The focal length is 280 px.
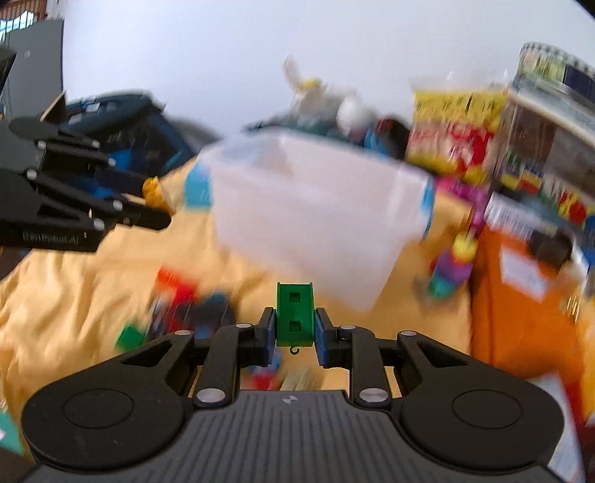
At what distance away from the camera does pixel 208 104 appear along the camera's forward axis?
89.1cm

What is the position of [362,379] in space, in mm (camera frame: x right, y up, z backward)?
(17, -33, -64)

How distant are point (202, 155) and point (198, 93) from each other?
79.1 cm

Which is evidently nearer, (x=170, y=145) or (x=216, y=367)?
(x=216, y=367)

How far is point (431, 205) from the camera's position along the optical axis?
0.255 metres

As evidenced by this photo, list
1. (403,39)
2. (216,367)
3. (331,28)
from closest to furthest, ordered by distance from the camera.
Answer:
(216,367) → (403,39) → (331,28)

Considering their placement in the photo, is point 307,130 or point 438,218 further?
point 307,130

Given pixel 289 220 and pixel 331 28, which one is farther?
pixel 331 28

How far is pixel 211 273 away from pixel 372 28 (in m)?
0.702

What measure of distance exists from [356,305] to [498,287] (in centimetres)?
18.5

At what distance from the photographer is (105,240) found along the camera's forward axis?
347mm

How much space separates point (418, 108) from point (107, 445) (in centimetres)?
73.3

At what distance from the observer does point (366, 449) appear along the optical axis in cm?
3.8

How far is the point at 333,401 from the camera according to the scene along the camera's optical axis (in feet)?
0.176

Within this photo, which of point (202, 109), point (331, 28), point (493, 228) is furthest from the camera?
point (202, 109)

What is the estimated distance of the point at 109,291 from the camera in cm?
28.3

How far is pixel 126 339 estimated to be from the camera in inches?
8.63

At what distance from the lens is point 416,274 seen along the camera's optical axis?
0.377m

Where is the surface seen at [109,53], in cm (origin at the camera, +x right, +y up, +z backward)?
(-94.1, 100.2, -90.1)

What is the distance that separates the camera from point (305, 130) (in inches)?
24.86

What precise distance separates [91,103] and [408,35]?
1190 millimetres

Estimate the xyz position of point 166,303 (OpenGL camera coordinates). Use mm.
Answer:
(-140, -58, -277)

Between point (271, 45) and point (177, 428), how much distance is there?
91.8cm
